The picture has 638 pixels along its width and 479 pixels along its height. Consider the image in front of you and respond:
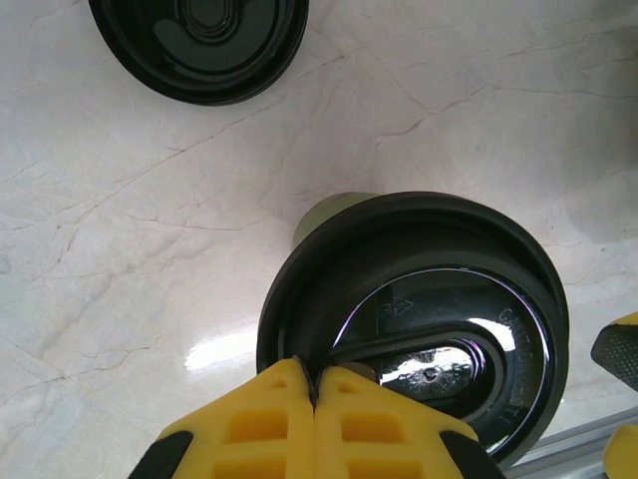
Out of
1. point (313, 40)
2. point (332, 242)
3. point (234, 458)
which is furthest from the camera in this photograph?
point (313, 40)

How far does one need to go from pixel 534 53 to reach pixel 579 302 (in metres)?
0.16

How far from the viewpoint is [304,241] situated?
10.1 centimetres

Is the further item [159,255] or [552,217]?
[552,217]

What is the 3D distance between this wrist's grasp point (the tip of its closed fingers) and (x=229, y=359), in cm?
15.5

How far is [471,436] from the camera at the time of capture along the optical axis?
6.3 cm

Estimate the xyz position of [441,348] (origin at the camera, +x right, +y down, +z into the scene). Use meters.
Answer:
(0.032, 0.027, 0.099)

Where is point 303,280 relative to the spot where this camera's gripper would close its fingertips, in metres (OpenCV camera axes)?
(-0.003, -0.025, 0.008)

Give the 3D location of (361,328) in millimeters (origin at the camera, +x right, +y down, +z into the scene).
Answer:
(11, 21, 93)

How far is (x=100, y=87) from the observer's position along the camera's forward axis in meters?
0.19

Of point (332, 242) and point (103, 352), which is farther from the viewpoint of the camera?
point (103, 352)

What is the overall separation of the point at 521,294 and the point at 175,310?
0.603ft

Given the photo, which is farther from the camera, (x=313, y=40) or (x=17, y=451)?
(x=17, y=451)

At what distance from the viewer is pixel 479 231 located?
10.3 centimetres

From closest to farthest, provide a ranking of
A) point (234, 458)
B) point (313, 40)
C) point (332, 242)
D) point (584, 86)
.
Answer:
point (234, 458), point (332, 242), point (313, 40), point (584, 86)

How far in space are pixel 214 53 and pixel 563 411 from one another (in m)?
0.32

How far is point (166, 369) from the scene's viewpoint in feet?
0.76

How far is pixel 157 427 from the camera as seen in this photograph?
0.783ft

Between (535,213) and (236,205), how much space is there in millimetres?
179

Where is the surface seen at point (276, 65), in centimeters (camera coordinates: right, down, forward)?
(-1.6, -7.9, 17.5)

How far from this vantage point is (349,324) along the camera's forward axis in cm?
9.1

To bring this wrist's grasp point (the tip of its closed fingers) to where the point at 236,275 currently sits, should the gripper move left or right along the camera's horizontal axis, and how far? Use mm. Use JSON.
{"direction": "left", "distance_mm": 44}

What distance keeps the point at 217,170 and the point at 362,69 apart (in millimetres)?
93

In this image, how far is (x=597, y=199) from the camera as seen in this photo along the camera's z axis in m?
0.24

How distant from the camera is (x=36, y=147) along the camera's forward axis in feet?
0.64

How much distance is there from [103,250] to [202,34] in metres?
0.12

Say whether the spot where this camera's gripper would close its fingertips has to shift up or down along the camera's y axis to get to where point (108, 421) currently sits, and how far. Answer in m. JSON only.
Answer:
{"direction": "down", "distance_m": 0.074}
